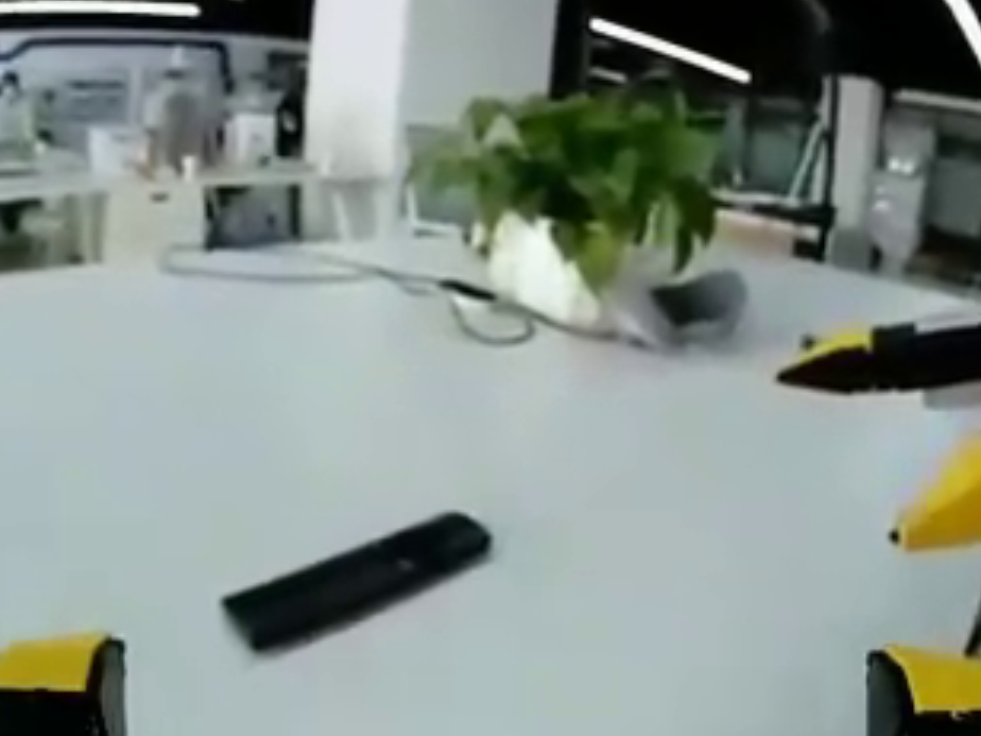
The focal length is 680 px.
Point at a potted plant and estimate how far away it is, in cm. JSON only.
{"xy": [590, 180], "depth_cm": 72.2}
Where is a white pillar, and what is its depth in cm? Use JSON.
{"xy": [437, 4], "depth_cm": 294.7}
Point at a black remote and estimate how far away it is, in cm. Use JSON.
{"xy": [345, 591], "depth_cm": 30.2}
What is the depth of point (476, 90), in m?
3.144
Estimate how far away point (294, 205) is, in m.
3.366
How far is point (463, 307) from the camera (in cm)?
87.8
